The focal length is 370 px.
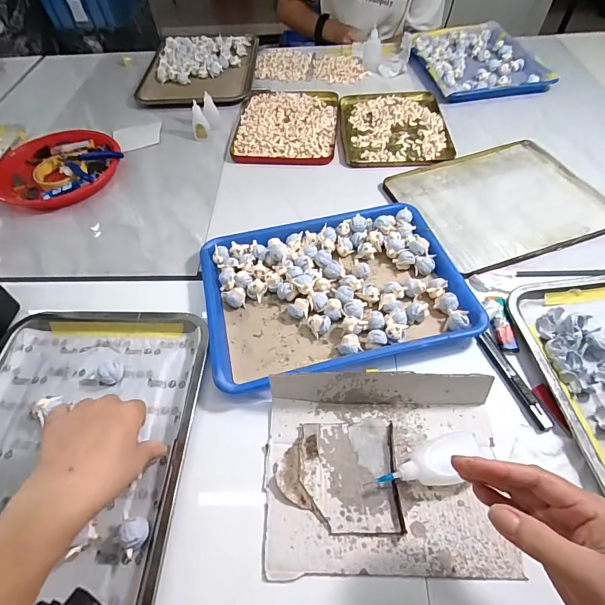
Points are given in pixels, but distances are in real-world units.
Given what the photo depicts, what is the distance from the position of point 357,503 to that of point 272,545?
0.087 m

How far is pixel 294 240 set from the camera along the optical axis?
539 mm

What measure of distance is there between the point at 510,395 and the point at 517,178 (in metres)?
0.391

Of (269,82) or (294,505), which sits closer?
(294,505)

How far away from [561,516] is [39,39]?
2.722m

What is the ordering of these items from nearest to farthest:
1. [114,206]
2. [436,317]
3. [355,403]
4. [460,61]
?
[355,403], [436,317], [114,206], [460,61]

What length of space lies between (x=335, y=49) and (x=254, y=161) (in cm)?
47.7

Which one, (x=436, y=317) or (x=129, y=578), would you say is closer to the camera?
(x=129, y=578)

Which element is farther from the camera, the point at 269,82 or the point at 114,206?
the point at 269,82

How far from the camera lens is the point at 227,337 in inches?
18.46

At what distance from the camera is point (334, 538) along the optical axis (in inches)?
13.46

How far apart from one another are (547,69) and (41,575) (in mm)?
1047

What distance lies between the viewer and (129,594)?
0.324 metres

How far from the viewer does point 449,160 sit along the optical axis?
2.148ft

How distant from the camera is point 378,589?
322 millimetres

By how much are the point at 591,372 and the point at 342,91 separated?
71.5cm

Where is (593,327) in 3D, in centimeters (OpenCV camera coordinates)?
(34.8, 3.0, 44.5)

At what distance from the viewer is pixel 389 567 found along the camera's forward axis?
329 mm

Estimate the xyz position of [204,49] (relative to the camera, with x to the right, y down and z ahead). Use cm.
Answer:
(-23.9, -62.0, 91.1)

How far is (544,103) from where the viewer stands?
2.397 ft

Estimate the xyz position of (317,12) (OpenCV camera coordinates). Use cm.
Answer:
(4.2, -80.9, 103.9)

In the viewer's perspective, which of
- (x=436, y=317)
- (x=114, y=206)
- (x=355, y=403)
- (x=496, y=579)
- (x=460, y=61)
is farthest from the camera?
(x=460, y=61)

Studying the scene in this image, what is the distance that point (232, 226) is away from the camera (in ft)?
1.978
